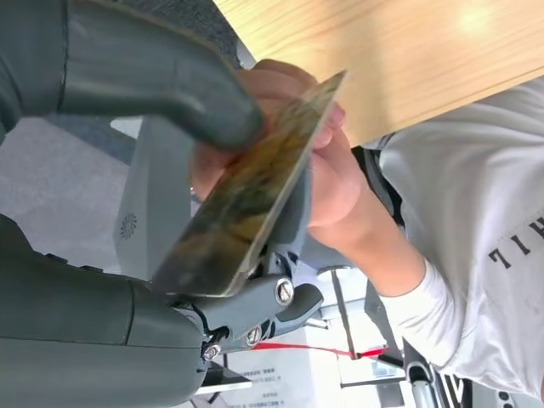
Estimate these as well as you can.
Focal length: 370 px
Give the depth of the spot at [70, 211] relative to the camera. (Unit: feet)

7.0 feet.

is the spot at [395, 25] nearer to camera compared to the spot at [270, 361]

Yep.

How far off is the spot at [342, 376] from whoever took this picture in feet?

17.3 feet.

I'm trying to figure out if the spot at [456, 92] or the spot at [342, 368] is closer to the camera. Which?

The spot at [456, 92].

